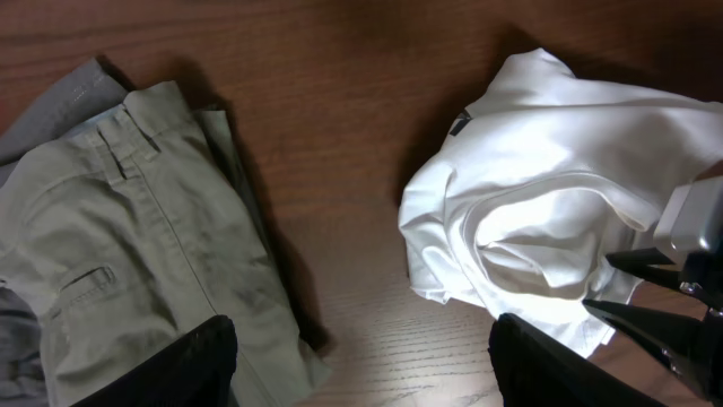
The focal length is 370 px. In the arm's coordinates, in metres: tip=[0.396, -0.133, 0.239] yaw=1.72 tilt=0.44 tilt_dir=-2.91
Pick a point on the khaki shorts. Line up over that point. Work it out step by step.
Khaki shorts: at (133, 258)
Going straight down, the gripper lands at: (372, 235)
Gap right in the picture ≈ -0.176 m
Gap up in the picture ≈ -0.012 m
Picture right, in the arm's axes = (cos(yaw), sin(yaw)) = (cos(1.72), sin(1.72)) = (-0.149, 0.989)
Picture up, in the arm's axes = (-sin(yaw), cos(yaw)) = (-0.989, -0.149)
Move = gap right × picture right + gap up × picture up = -0.176 × (-0.149, 0.989) + (-0.012) × (-0.989, -0.149) = (0.038, -0.172) m
Target = tip + move = (0.396, -0.133) + (0.038, -0.172) = (0.434, -0.305) m
Length of the move = √(0.038² + (-0.172)²) = 0.176 m
Lined up before moving (within 0.02 m)? 0.176 ≥ 0.02, so no
